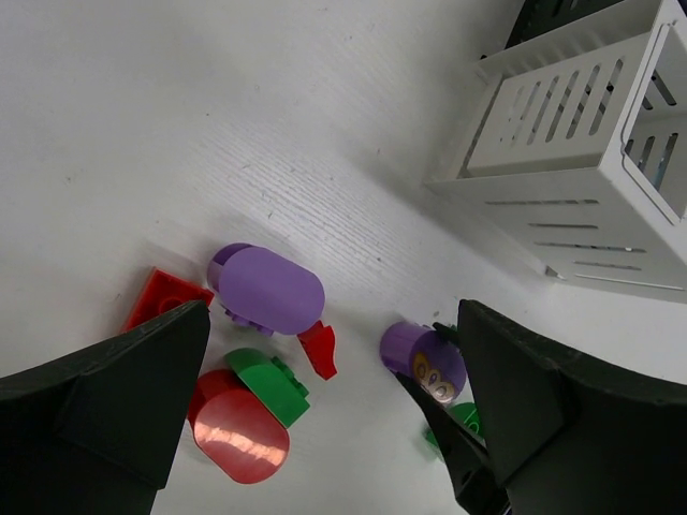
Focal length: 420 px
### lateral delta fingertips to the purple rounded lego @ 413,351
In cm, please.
Right 5.0 centimeters

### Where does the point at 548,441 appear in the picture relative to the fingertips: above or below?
Below

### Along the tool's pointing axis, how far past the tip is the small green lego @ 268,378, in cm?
Roughly 1.5 centimeters

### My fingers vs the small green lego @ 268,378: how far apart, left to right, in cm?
Left 3.7 centimeters

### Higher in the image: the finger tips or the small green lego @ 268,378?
The finger tips

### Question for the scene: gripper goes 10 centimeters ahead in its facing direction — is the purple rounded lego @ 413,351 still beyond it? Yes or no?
No

